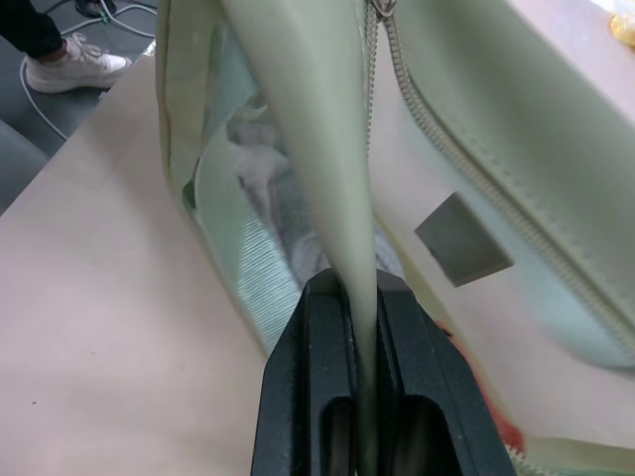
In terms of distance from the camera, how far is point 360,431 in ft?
0.224

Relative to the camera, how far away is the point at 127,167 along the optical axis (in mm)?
207

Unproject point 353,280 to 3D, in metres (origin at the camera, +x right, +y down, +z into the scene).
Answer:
(0.007, 0.008, 0.071)

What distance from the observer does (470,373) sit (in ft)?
0.209

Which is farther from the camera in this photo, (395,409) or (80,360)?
(80,360)

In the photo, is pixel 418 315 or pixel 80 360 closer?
pixel 418 315

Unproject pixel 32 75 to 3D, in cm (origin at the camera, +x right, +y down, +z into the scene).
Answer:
(-73.2, -42.4, 101.2)

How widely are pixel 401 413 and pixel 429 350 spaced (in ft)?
0.035

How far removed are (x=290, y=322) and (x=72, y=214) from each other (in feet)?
0.539

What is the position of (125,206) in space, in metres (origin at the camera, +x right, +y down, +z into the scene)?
(-0.095, -0.016, 0.197)

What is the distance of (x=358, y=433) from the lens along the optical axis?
2.68 inches

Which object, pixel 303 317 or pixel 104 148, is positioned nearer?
pixel 303 317

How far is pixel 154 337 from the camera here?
17.4 cm

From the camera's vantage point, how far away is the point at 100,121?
0.704ft

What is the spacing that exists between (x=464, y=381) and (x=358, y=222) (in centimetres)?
3.2

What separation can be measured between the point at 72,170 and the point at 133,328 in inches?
3.52

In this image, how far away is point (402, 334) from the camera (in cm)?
6.6

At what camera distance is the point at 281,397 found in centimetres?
6.1

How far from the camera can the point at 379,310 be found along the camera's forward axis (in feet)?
0.232

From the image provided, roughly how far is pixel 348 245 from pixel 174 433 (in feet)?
0.450
